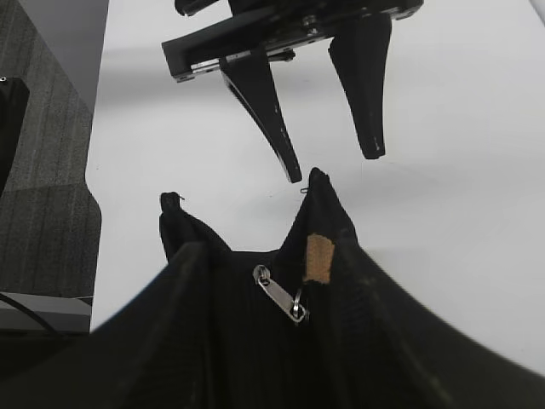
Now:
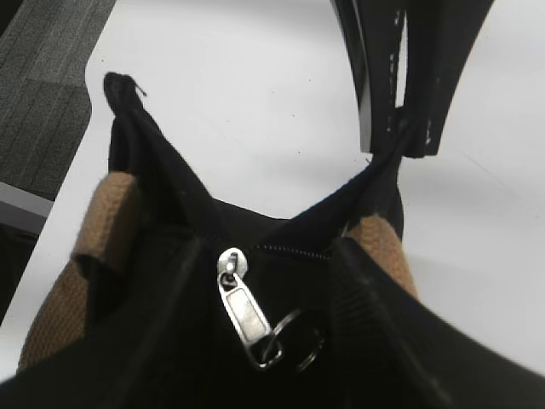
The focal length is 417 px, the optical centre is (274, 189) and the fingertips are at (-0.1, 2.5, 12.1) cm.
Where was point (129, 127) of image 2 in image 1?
[184, 222]
